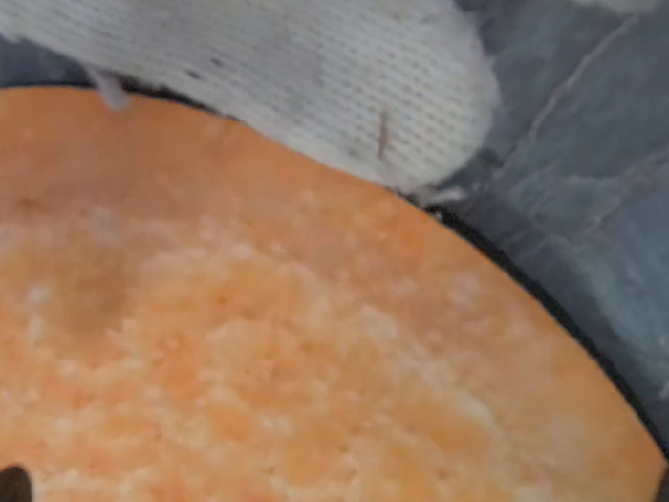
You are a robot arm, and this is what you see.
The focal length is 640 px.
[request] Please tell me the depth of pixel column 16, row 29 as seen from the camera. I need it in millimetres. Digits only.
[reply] 86
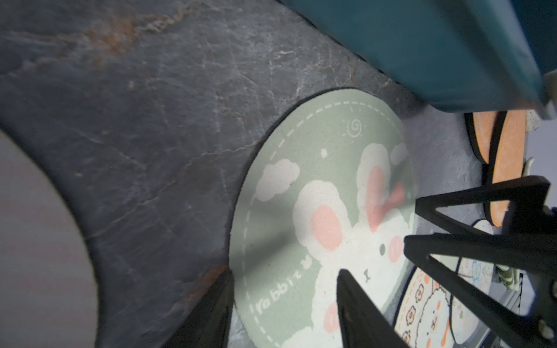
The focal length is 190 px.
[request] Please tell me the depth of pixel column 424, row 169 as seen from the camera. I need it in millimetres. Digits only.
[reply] 191
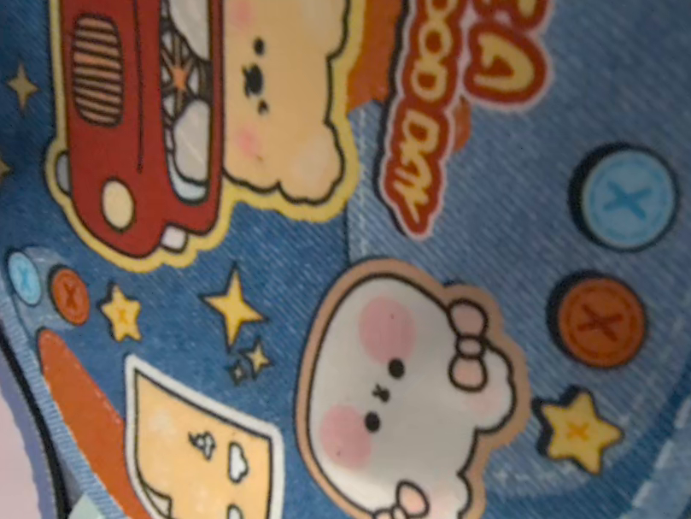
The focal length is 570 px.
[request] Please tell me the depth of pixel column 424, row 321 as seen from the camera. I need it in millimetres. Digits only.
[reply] 99
